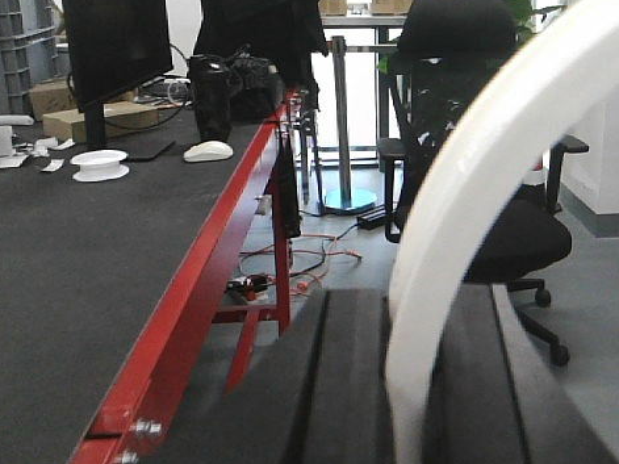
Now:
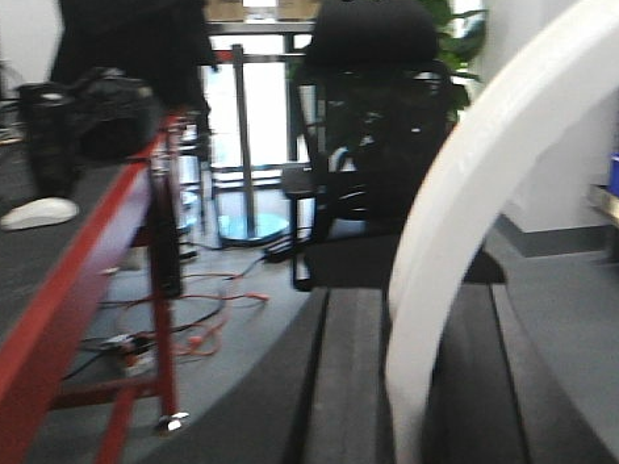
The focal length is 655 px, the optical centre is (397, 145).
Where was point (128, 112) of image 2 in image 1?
[263, 83]
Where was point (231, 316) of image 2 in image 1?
[332, 268]
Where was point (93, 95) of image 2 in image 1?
[238, 68]
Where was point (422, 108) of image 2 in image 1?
hidden
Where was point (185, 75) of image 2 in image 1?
[301, 59]
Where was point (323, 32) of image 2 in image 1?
[414, 25]
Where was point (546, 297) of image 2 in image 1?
[612, 270]
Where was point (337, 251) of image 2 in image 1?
hidden
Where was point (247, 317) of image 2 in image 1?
[345, 270]
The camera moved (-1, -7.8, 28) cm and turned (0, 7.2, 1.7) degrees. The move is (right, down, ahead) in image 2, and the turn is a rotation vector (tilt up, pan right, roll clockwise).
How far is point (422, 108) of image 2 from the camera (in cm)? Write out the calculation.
In image 1: hidden, so can't triangulate
Depth ≈ 193.3 cm
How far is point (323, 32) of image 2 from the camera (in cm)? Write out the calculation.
In image 1: (414, 25)
Lens distortion: small
With the camera's turn undone = (414, 25) rotated by (0, -7.2, -1.7) degrees = (328, 25)
Parallax in y = 25 − 32 = -7 px, too small to triangulate
Depth ≈ 181.4 cm
